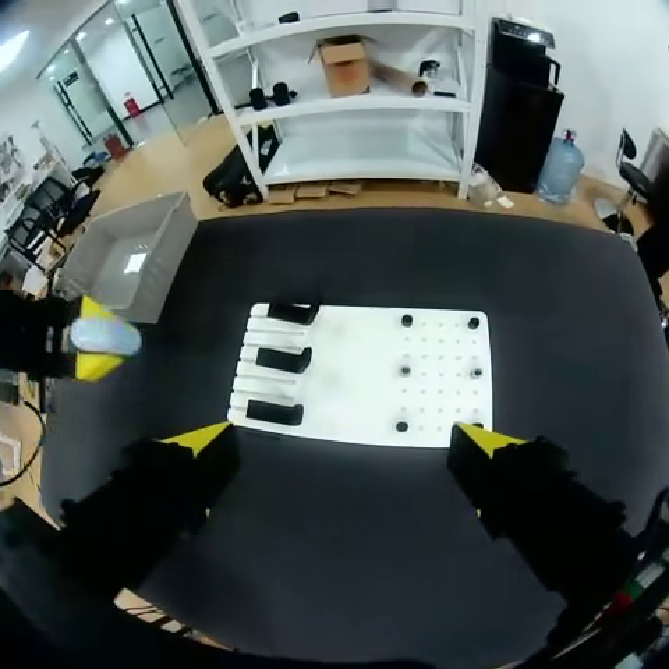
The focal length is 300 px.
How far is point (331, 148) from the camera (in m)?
1.511
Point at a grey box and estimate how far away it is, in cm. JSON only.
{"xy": [133, 252], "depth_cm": 49.1}
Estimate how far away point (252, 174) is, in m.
1.435
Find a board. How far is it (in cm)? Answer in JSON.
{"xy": [356, 396], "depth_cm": 31.1}
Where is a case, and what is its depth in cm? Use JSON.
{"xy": [108, 337], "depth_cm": 14.1}
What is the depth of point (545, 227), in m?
0.388
